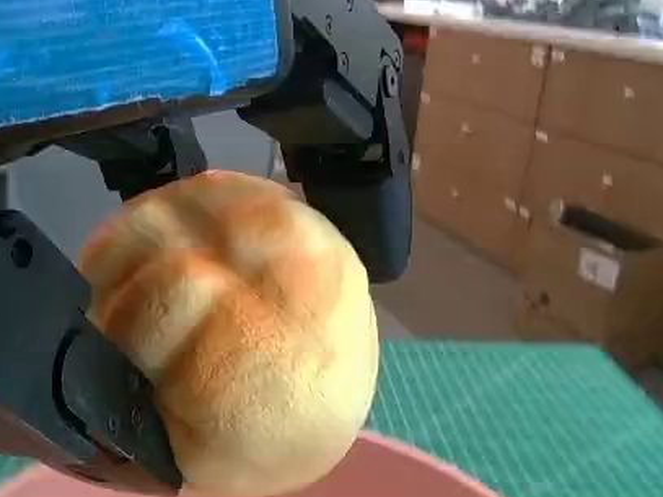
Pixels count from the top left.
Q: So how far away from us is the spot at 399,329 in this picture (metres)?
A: The spot at 399,329 sits about 1.795 metres away.
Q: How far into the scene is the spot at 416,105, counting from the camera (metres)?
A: Its depth is about 2.658 metres.
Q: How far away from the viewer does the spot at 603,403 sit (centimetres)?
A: 45.4 centimetres from the camera.
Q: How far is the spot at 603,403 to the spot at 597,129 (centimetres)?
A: approx 163.3 centimetres
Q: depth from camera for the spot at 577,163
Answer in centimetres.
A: Around 197.7 centimetres.
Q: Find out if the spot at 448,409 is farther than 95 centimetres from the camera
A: No.
